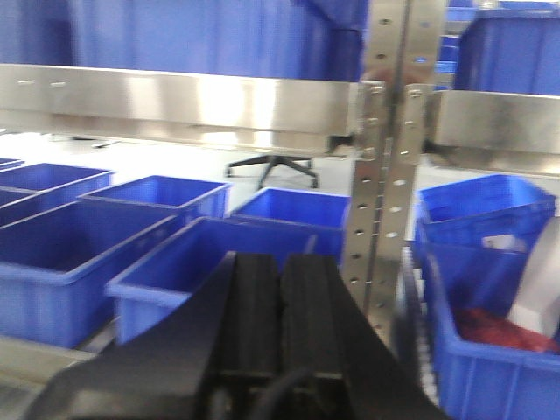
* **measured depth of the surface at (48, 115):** 0.726 meters.
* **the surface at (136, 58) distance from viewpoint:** 0.714 meters.
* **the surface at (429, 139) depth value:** 0.655 meters.
